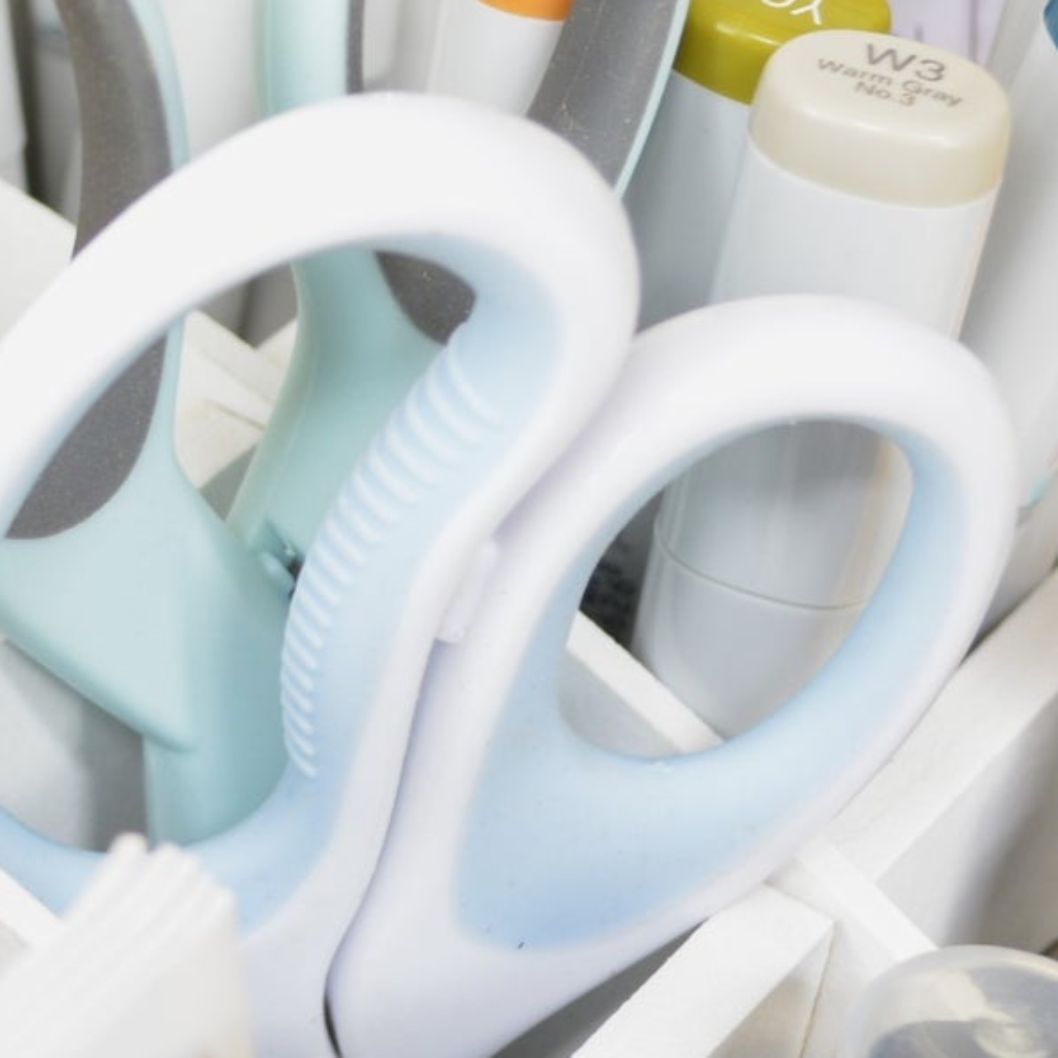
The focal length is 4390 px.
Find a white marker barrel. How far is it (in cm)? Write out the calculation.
Location: (868, 236)
Opposite edges: (719, 726), (906, 39)
Span in the image = sqrt((906 - 719)**2 + (726 - 39)**2) = 712 px
True span ~ 5.6 cm
Distance from the camera = focal length * true span / span in the image = 4390 * 5.6 / 712 = 34.5 cm
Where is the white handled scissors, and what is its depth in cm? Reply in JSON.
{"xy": [453, 581], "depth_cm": 32.4}
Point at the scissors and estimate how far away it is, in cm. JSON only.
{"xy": [352, 352], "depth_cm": 35.6}
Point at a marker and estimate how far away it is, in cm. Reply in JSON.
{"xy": [712, 150], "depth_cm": 37.1}
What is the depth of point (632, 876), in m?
0.352
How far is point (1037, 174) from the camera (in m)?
0.368
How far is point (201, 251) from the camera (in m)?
0.305
